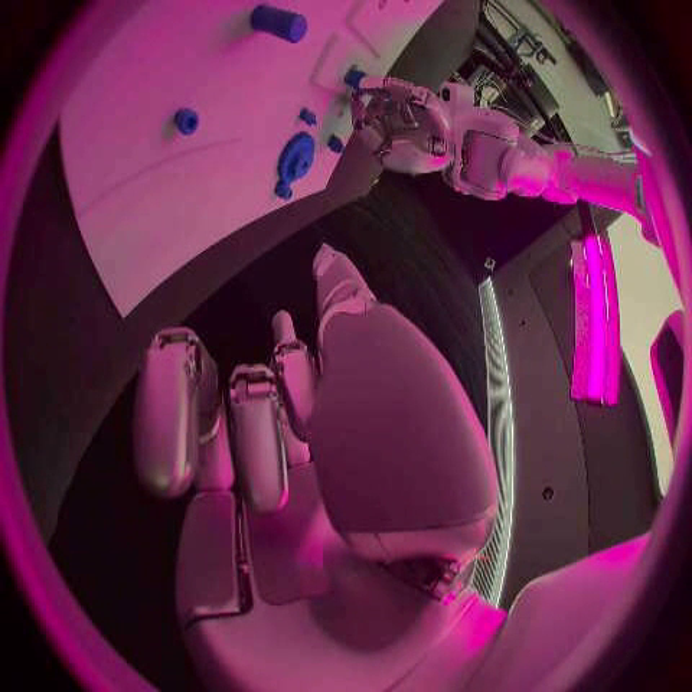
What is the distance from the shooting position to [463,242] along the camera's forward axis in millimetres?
2049

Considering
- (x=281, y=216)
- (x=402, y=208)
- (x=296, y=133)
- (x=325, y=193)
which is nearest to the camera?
(x=296, y=133)

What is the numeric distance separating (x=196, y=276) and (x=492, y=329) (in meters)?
2.326

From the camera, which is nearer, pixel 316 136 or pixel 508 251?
pixel 316 136

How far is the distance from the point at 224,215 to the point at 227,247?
0.063m

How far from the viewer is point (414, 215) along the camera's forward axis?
183.0cm

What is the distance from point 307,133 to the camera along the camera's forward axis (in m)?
0.189

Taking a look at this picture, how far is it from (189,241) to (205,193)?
46 mm

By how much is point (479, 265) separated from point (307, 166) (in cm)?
271.8

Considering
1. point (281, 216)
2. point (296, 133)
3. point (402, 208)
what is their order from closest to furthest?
1. point (296, 133)
2. point (281, 216)
3. point (402, 208)

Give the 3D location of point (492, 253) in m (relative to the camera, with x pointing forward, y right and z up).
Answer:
(1.975, 1.982, 0.975)

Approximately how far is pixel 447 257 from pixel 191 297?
7.593ft

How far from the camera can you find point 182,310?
22.2 cm

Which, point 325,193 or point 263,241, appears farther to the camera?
point 325,193

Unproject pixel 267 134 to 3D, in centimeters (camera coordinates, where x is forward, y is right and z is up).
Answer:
(14.6, -7.6, 17.4)

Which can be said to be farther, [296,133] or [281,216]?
[281,216]

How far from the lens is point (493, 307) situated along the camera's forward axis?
5.992 feet

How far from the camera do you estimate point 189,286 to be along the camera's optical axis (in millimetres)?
209

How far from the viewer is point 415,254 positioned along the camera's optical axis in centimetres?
152.1

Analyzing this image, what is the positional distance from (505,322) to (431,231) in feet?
3.759

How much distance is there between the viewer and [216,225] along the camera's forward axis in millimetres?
181

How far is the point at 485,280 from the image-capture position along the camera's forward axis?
6.999ft

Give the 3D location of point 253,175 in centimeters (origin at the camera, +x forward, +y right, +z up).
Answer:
(17.5, -10.0, 15.5)
